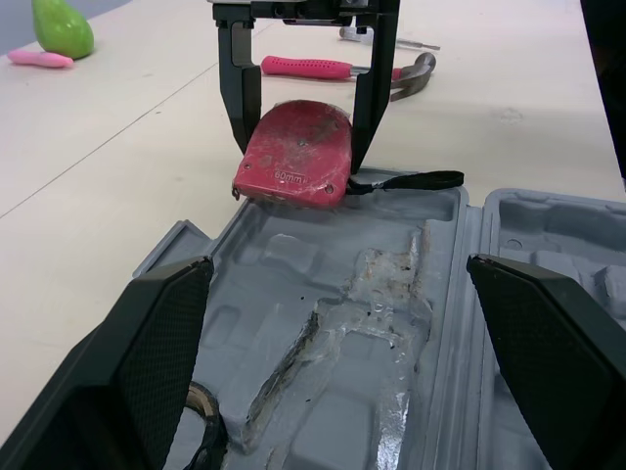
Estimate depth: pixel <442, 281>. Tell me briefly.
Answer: Maybe 17.8 centimetres.
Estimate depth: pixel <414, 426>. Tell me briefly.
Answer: Maybe 13.3 centimetres.
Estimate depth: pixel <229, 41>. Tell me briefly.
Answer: Maybe 18.9 centimetres.
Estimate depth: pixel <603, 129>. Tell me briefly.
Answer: Maybe 27.3 centimetres.
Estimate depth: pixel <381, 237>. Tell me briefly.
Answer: Maybe 20.6 centimetres.
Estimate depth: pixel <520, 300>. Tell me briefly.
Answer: Maybe 7.7 centimetres.
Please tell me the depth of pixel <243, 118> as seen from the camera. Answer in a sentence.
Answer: It's roughly 20.8 centimetres from the lens.
